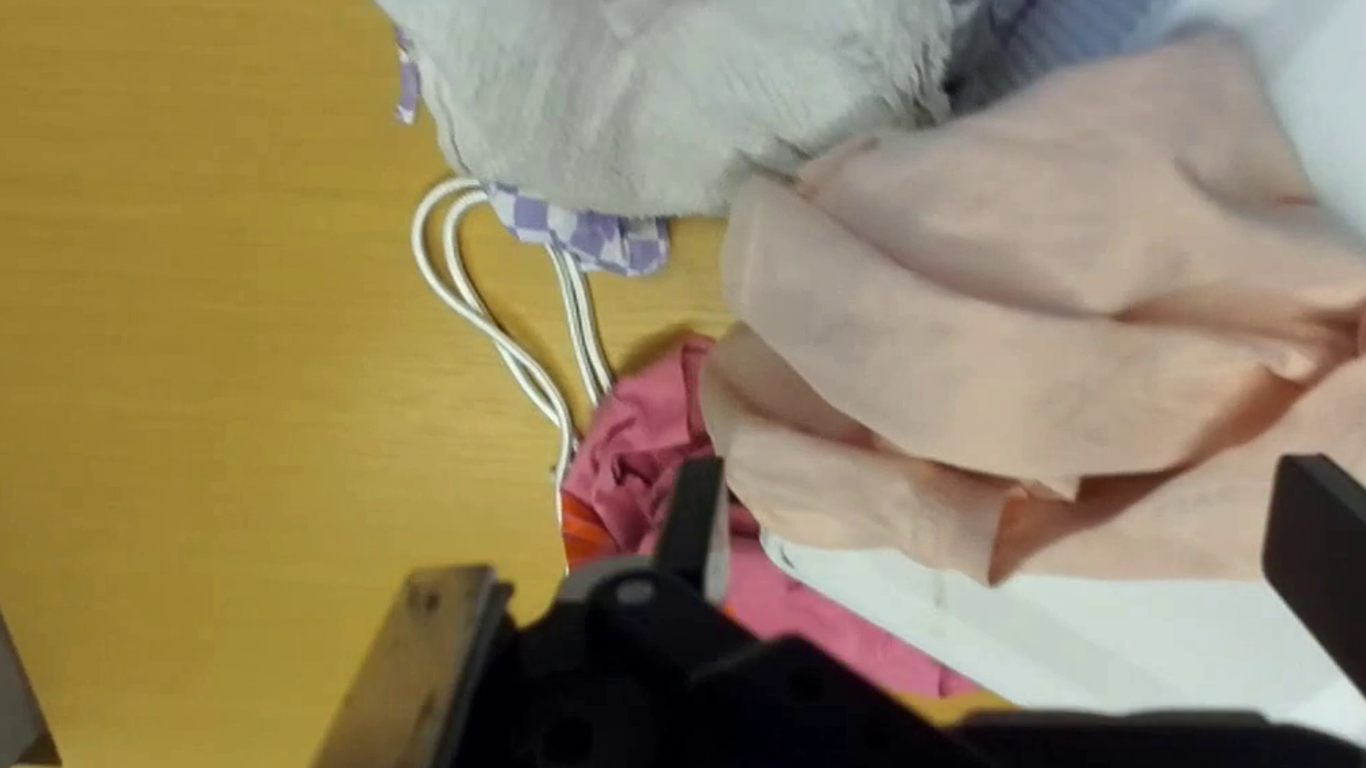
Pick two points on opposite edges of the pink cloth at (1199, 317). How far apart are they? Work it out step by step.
True span ≈ 16.6 cm
Endpoints: (1197, 34), (1202, 577)
Span in the image = √((1202 − 1197)² + (577 − 34)²) = 543 px
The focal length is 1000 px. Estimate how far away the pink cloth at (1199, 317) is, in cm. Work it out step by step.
Depth = focal length × true span ÷ span in the image = 1000 × 16.6 ÷ 543 = 30.6 cm
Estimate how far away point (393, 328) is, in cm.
51.2
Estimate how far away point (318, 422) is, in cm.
53.9
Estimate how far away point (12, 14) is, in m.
0.451
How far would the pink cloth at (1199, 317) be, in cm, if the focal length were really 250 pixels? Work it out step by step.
Depth = focal length × true span ÷ span in the image = 250 × 16.6 ÷ 543 = 7.6 cm
